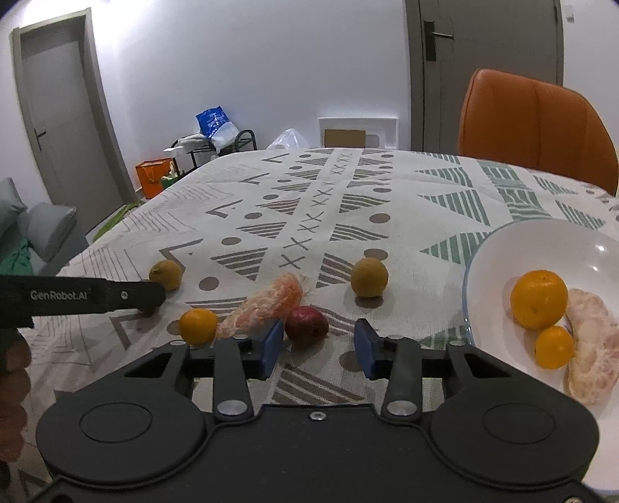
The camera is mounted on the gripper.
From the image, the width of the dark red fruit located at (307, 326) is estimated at 1.0 inches.
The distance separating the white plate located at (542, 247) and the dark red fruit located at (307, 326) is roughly 7.0 inches.
